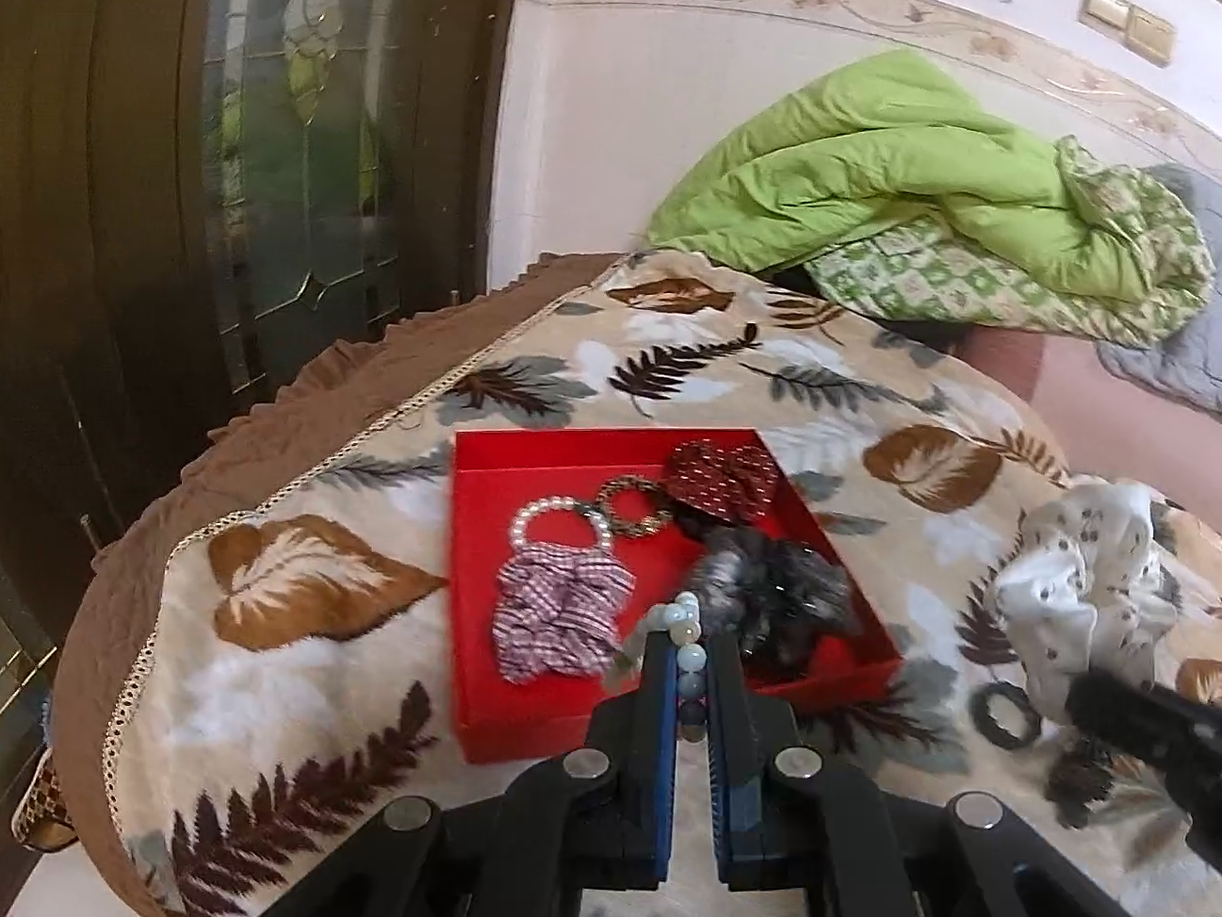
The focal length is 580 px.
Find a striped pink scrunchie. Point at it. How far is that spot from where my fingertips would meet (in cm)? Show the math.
Where the fingertips would meet: at (690, 649), depth ≈ 13.1 cm
Striped pink scrunchie: at (563, 599), depth ≈ 29.8 cm
Ahead = object depth - fingertip depth = 29.8 - 13.1 = 16.7 cm
Right of the fingertips ≈ -6.7 cm
Down from the fingertips ≈ 1.8 cm
Distance = √(ahead² + right² + down²) = √(16.7² + (-6.7)² + 1.8²) = 18.1 cm
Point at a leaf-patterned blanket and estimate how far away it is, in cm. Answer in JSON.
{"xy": [285, 697], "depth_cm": 22.7}
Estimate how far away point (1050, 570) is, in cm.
15.6
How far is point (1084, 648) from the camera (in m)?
0.142
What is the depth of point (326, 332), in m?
0.746
